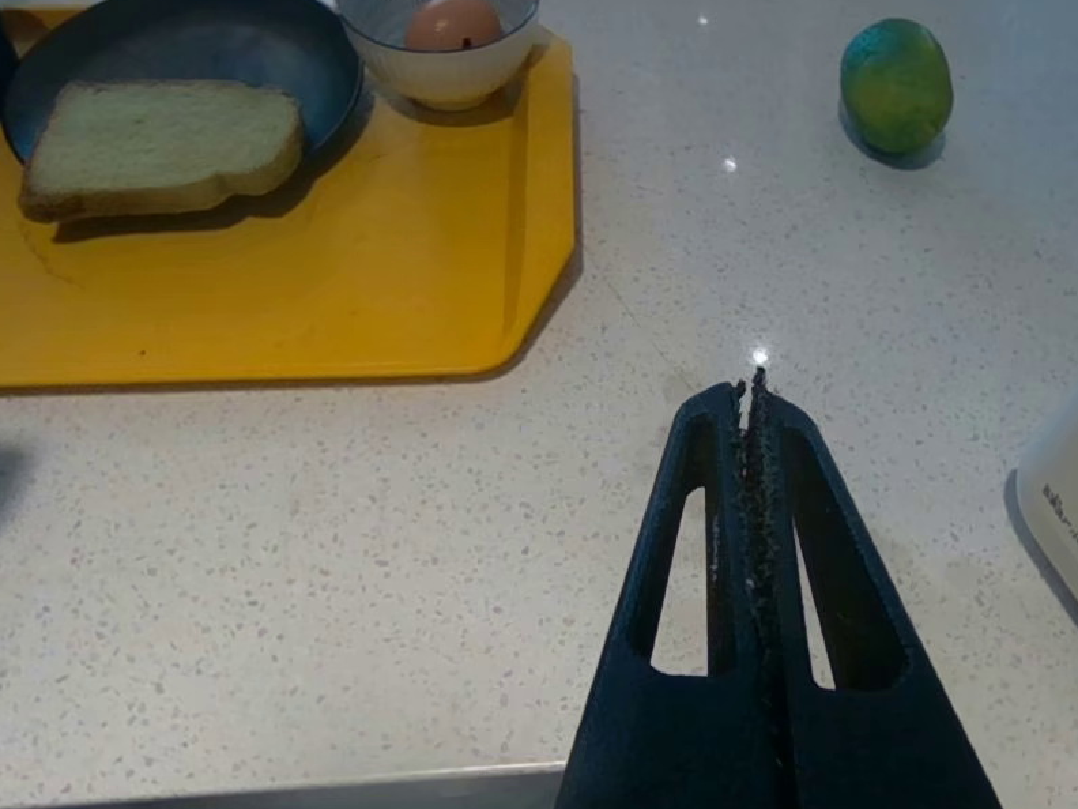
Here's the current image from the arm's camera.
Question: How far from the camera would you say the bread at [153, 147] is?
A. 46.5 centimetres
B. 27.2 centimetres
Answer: A. 46.5 centimetres

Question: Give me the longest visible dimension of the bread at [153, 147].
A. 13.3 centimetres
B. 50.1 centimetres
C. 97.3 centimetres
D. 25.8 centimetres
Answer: A. 13.3 centimetres

